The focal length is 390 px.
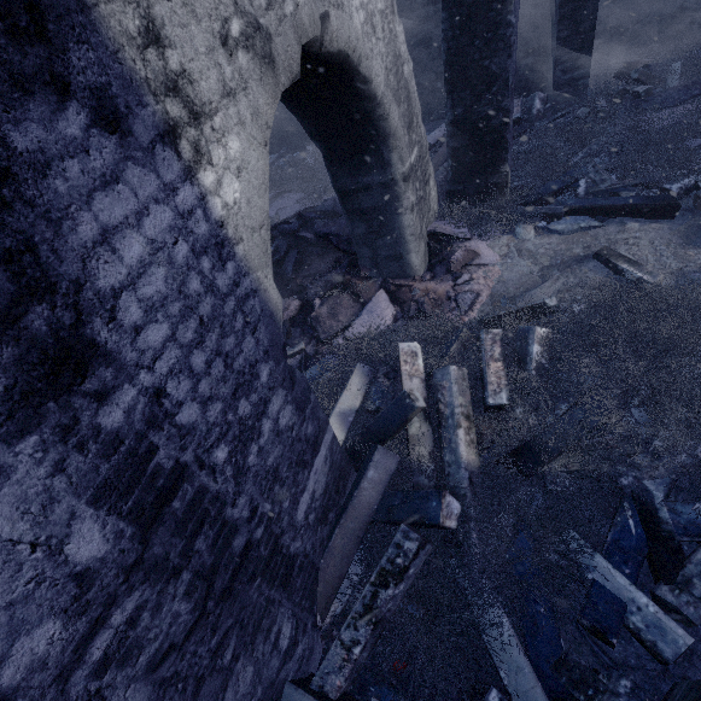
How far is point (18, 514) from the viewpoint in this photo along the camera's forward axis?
3.46 ft

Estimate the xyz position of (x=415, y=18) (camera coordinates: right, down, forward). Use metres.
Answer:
(1.38, -6.96, 8.22)

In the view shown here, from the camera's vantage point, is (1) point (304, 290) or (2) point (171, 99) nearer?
(2) point (171, 99)

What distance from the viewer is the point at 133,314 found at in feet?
4.49

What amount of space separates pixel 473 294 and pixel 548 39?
22.5 ft

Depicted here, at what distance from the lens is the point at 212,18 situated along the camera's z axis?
1706mm

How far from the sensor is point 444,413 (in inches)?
132

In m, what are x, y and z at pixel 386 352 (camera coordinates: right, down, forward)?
(0.39, 0.03, 4.12)

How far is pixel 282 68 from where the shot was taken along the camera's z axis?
219 centimetres

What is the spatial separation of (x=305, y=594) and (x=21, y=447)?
217 centimetres

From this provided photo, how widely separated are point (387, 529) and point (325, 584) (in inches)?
23.4

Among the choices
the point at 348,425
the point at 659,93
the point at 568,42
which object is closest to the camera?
the point at 348,425

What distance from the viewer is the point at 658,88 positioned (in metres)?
6.86

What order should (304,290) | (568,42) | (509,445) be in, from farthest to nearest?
1. (568,42)
2. (304,290)
3. (509,445)

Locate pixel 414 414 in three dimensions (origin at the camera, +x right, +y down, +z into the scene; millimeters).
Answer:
(531, 534, 3183)

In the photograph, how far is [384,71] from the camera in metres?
3.60

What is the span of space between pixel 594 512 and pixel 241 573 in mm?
2566

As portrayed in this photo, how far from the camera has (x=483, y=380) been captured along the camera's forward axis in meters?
3.59

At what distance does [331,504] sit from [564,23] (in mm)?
8832

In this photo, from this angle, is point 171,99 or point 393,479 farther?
point 393,479

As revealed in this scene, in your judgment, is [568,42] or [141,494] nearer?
[141,494]

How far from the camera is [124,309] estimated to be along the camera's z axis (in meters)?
1.34

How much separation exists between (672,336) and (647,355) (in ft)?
1.18
